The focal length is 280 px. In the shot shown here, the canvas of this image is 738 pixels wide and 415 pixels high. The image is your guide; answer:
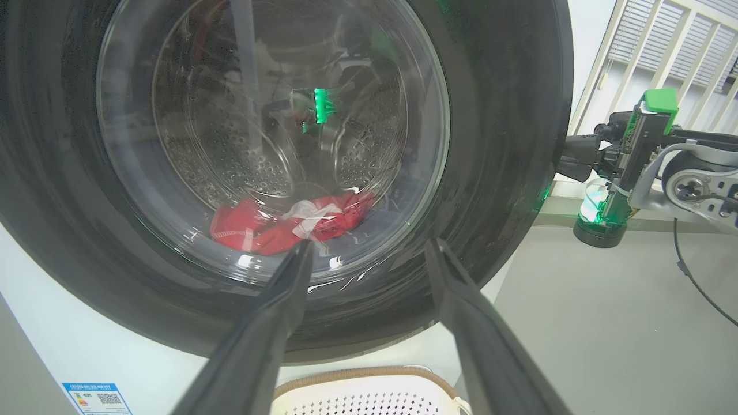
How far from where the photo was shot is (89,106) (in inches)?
8.54

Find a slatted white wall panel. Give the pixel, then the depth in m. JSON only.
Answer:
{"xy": [663, 45], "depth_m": 1.141}

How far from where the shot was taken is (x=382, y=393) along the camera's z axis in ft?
1.455

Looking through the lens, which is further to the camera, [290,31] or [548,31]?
[290,31]

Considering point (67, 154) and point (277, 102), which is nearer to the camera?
point (67, 154)

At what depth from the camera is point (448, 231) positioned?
0.295 meters

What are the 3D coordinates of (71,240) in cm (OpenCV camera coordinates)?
(-26.5, 1.6, 23.4)

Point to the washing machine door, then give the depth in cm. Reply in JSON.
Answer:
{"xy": [501, 173], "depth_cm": 26.2}

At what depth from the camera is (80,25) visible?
0.605 ft

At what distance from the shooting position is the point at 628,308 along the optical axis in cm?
89.1

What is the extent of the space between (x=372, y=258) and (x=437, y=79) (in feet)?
0.659

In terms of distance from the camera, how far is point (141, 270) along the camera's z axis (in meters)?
0.267

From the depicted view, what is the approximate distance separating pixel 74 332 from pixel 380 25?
0.478m

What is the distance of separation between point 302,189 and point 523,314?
29.88 inches

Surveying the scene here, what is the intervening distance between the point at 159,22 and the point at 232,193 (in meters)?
0.191

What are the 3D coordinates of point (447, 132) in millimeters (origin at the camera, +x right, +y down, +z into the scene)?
(75, -88, 273)

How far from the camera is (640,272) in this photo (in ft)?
3.655

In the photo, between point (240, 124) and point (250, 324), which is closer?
point (250, 324)

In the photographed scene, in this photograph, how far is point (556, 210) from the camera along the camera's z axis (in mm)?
1445
